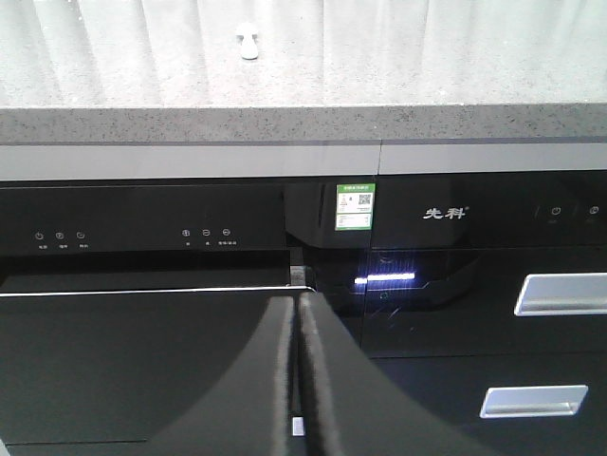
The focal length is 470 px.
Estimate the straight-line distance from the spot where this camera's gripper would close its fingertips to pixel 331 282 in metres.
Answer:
0.508

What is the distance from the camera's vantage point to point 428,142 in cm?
51.0

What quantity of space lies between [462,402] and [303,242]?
419 mm

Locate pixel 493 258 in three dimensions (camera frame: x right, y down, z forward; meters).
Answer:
(0.258, 0.065, 0.606)

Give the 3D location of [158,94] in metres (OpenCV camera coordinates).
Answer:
(-0.143, -0.122, 0.507)

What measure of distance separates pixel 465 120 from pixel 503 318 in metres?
0.325

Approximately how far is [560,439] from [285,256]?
2.108 ft

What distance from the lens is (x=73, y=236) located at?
0.566 m

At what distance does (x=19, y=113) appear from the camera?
47.7 cm

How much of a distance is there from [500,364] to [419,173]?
1.222 ft

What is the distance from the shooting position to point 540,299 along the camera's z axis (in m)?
0.647

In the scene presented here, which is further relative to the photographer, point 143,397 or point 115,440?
point 115,440

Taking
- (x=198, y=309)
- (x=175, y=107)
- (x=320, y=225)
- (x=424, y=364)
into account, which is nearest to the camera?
(x=175, y=107)

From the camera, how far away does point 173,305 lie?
1.981 feet

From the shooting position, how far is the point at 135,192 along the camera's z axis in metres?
0.537

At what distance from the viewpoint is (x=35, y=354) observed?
0.666 metres

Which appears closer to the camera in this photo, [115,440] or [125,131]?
[125,131]

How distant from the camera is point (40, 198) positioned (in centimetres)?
53.6

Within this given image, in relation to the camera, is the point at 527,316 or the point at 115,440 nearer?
the point at 527,316

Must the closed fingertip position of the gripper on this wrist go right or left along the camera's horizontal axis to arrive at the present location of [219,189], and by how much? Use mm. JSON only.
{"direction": "left", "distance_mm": 83}

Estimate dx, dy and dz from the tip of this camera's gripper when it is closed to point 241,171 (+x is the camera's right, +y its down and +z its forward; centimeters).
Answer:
(-5.7, -7.1, 40.9)

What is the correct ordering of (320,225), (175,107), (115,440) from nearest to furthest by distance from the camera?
1. (175,107)
2. (320,225)
3. (115,440)

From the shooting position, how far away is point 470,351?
27.59 inches

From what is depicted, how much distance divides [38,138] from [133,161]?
0.311ft

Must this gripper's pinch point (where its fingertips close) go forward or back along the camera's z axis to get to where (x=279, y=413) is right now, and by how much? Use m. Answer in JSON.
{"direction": "back", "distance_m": 0.052}

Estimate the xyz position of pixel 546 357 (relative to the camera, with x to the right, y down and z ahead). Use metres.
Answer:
(0.382, 0.224, 0.713)

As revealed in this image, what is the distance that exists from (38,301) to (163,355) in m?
0.186
